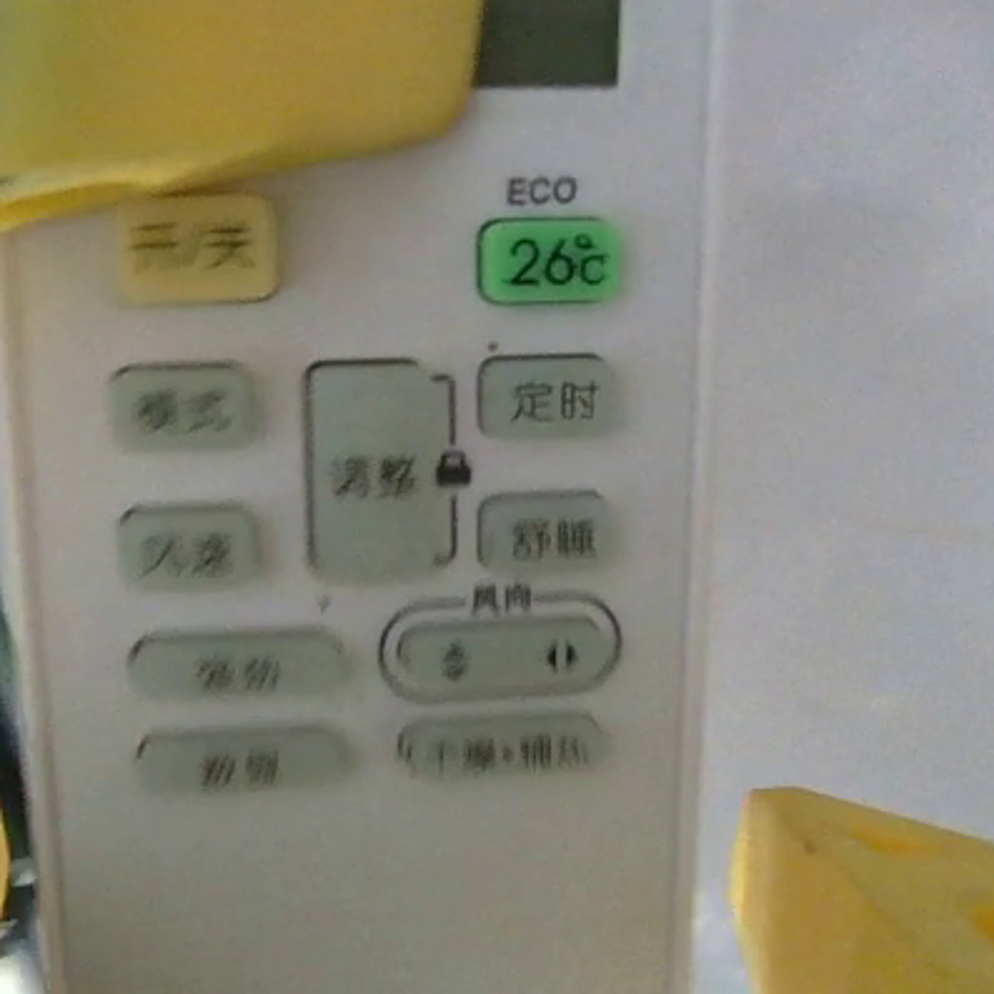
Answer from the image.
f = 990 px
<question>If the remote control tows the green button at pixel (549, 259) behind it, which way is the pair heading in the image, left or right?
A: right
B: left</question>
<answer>B: left</answer>
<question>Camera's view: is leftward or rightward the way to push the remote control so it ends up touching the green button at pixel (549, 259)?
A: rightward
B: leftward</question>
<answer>A: rightward</answer>
